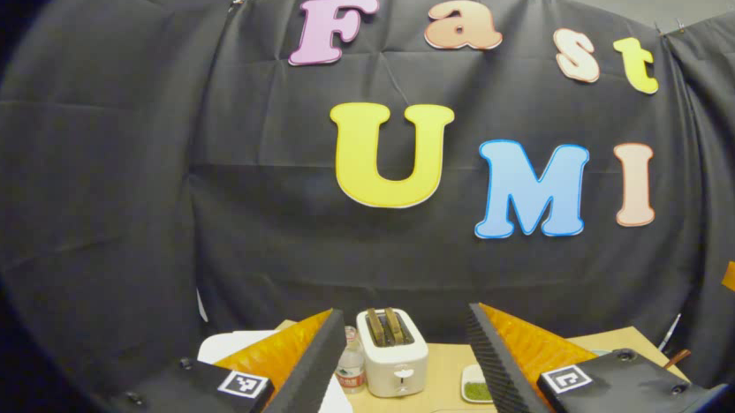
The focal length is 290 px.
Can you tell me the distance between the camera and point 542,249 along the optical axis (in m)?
0.55

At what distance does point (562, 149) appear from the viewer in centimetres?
51.7

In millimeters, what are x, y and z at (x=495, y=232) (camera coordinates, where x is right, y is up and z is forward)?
(276, -69, 569)

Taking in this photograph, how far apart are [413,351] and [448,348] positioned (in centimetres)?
24.0

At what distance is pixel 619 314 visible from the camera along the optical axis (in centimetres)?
52.2

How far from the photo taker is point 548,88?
506 millimetres

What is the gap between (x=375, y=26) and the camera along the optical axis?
0.57 m

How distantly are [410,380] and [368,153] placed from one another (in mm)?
547

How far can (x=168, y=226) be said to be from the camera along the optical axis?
2.106 ft

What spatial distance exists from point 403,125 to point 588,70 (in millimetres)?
534

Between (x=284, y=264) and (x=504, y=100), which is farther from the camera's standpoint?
(x=284, y=264)

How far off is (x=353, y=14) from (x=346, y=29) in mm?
58

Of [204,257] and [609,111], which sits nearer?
[609,111]

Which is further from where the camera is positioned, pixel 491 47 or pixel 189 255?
pixel 189 255

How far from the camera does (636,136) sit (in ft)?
1.52

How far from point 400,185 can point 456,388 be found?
572mm

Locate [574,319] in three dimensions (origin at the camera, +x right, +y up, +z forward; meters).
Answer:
(0.538, -0.365, 0.550)

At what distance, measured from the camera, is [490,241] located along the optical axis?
0.57m

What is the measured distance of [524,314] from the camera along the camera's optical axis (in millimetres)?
573

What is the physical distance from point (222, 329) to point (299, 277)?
38.8cm

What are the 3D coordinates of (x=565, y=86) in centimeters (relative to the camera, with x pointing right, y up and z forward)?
(47.3, 32.4, 49.5)
